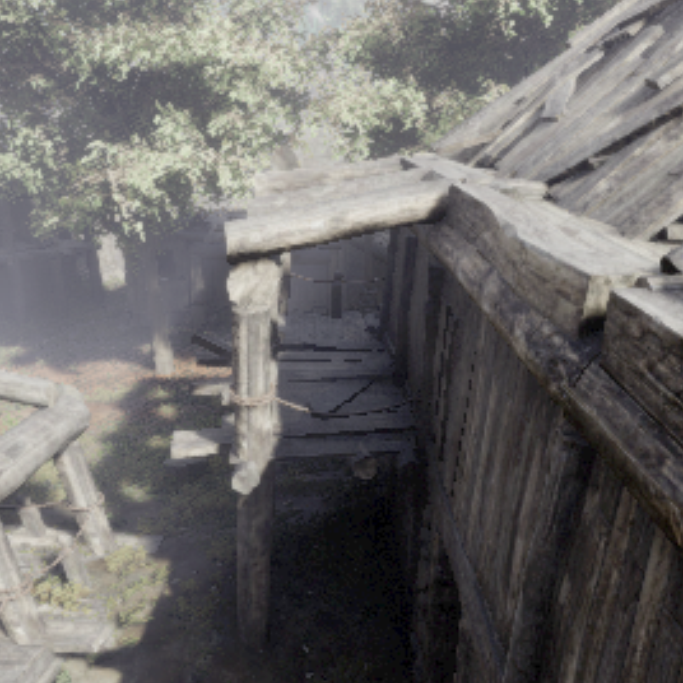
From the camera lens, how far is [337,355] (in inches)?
535

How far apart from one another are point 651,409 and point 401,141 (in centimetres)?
1654

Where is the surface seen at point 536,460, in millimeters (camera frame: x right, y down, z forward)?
(1336, 815, 5383)

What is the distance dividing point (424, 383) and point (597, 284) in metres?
4.98

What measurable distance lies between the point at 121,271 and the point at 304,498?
2707 centimetres

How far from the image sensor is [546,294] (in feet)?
17.6

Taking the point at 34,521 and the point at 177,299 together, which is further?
the point at 177,299

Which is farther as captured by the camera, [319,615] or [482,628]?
[319,615]

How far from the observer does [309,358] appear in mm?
13316

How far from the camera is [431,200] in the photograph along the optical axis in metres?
8.88

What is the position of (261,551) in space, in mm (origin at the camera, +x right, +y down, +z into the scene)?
(-978, 2654, 10079)

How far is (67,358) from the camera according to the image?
25488 mm

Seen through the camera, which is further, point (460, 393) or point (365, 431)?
point (365, 431)

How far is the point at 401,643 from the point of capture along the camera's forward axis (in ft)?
34.3

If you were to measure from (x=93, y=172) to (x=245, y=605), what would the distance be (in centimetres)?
1108

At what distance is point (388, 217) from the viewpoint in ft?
29.2

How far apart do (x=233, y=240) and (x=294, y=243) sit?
621mm

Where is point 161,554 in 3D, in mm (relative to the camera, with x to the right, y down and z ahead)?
(-2705, 3303, 12519)

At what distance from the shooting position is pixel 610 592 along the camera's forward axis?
12.8 feet

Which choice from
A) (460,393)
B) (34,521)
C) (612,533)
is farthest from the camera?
(34,521)

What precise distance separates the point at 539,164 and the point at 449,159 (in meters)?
3.53

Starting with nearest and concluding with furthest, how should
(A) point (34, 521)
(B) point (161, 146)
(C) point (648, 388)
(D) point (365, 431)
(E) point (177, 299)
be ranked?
(C) point (648, 388) < (D) point (365, 431) < (A) point (34, 521) < (B) point (161, 146) < (E) point (177, 299)

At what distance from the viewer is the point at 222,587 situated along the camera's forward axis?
11525mm
